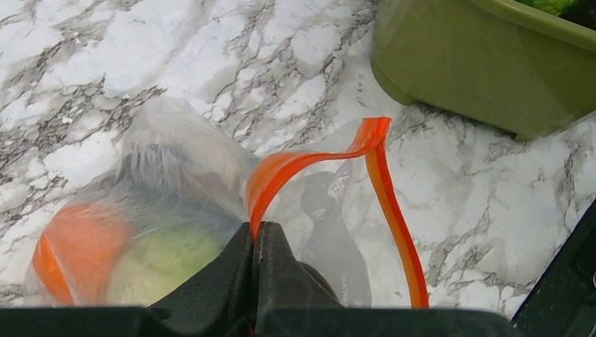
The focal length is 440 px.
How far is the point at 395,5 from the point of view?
0.41 metres

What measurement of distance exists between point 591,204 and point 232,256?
517 mm

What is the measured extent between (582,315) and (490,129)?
0.680 ft

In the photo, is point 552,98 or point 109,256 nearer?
point 109,256

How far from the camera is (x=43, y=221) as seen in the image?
13.13 inches

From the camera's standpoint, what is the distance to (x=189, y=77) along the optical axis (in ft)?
1.39

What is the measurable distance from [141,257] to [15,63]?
0.24 m

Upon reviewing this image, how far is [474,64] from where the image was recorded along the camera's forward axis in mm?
389

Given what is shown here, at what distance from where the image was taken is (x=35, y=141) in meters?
0.36

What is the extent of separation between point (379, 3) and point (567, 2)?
0.19 meters

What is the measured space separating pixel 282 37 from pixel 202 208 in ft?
0.76

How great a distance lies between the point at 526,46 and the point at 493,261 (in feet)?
0.66

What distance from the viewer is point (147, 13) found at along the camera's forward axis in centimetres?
43.9

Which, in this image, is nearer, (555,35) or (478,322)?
(478,322)

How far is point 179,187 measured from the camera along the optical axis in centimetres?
34.1

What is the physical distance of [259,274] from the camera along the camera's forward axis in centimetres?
9.8

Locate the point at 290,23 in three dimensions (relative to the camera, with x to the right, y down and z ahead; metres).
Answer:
(-0.008, -0.160, 0.484)

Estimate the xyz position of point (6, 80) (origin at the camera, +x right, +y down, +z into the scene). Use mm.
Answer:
(-257, -77, 371)

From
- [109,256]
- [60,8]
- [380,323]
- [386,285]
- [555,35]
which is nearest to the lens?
[380,323]

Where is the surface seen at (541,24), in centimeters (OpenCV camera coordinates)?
(17.8, -10.5, 32.6)

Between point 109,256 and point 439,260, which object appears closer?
point 109,256

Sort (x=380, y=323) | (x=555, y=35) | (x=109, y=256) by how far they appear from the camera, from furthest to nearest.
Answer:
(x=555, y=35), (x=109, y=256), (x=380, y=323)

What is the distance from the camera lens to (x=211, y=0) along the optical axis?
0.47m
